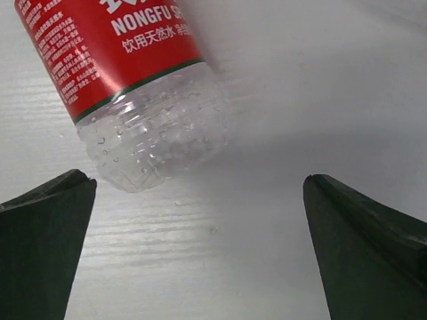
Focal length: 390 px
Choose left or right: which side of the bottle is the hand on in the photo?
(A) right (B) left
(A)

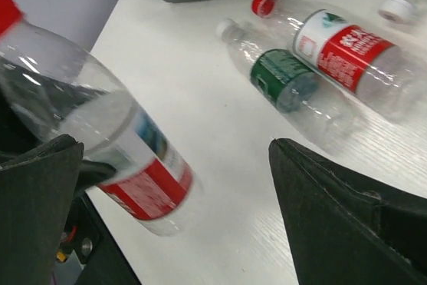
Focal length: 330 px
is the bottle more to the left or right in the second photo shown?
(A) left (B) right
(A)

